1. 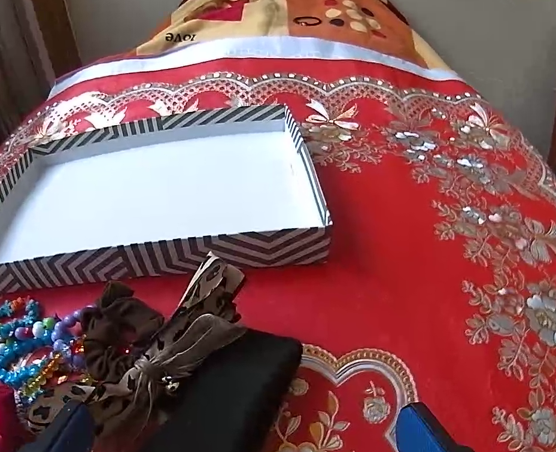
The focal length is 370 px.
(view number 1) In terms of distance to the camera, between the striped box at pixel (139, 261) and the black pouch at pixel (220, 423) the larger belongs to the striped box.
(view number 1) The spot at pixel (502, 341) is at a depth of 22.3 cm.
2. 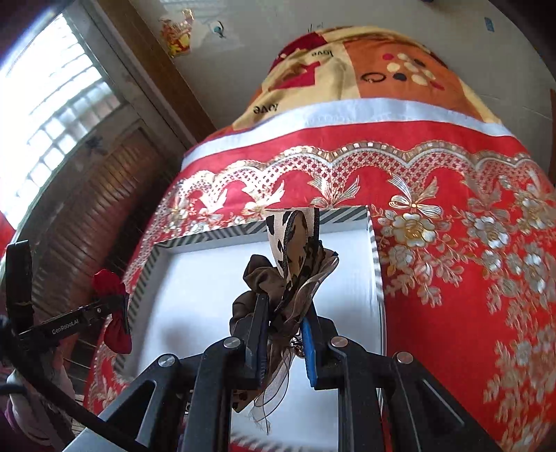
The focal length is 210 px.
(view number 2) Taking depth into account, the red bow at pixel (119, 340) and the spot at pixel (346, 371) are 23.4 cm apart.
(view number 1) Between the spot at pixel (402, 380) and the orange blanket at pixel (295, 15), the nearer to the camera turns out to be the spot at pixel (402, 380).
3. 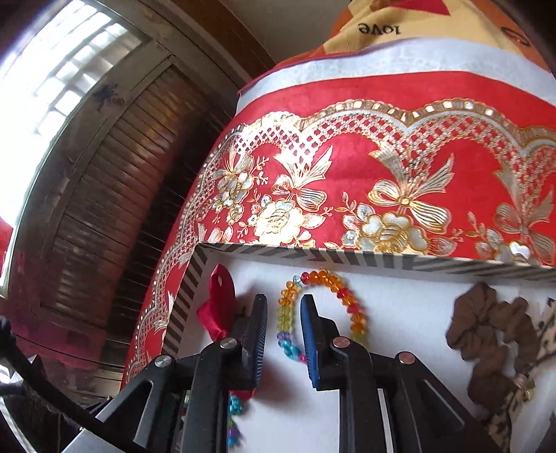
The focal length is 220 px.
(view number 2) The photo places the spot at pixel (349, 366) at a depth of 6.3 cm.
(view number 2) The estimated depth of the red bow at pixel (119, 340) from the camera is 17.0 cm.
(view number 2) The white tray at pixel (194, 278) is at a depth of 28.6 cm.
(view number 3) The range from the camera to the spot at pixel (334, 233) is 16.9 cm.
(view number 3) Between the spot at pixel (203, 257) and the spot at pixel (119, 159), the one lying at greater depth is the spot at pixel (119, 159).
